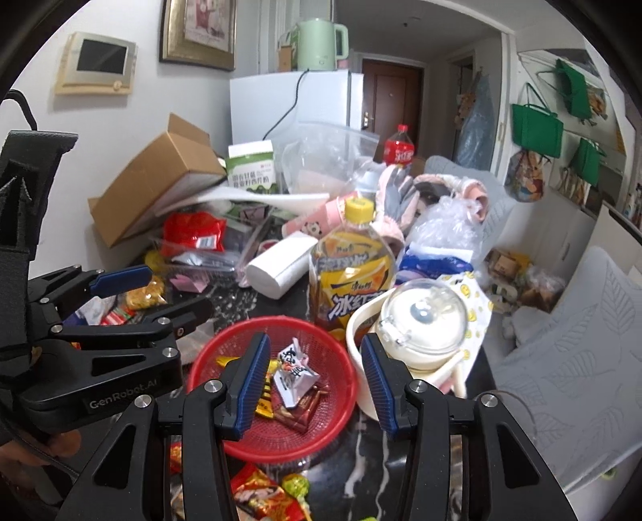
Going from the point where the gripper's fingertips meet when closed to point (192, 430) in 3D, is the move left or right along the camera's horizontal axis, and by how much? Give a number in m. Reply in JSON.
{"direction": "left", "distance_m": 0.038}

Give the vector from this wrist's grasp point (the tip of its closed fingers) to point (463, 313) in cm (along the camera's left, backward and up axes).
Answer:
(-12.2, -5.0, 0.3)

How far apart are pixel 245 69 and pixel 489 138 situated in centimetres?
169.9

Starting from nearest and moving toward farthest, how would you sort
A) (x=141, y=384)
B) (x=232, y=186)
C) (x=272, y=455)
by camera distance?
1. (x=141, y=384)
2. (x=272, y=455)
3. (x=232, y=186)

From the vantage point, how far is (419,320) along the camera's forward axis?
176 mm

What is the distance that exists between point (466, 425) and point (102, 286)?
0.729ft

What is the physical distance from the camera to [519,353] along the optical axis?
405 mm

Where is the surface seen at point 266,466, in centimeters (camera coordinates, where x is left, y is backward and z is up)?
(5.3, -20.2, -20.7)

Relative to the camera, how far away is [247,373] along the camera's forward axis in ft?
0.29

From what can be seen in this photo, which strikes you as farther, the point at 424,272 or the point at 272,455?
the point at 424,272

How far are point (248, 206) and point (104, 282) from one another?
0.46m

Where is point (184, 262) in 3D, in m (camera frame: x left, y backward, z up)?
(0.252, -0.429, 0.022)

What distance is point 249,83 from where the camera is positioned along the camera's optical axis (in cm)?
69.9

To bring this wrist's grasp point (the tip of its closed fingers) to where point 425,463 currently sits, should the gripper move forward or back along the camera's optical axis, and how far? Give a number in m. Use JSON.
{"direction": "back", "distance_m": 0.083}

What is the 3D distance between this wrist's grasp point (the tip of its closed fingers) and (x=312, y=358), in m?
0.19

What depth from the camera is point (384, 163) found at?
0.64m

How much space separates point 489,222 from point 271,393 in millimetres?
471

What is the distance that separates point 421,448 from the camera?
52mm

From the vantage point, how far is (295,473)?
19.8cm

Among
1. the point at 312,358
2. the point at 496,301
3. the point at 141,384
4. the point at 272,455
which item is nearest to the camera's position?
the point at 141,384

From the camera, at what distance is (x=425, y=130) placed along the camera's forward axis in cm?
281.1

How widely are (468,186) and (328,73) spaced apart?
2.136 feet

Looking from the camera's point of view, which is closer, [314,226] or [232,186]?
[314,226]

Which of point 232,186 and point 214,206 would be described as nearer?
point 214,206

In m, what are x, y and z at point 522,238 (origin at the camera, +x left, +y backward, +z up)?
(-1.696, -1.488, 0.287)

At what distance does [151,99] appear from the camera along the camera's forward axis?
44.0 cm

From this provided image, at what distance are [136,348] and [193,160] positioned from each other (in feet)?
1.25
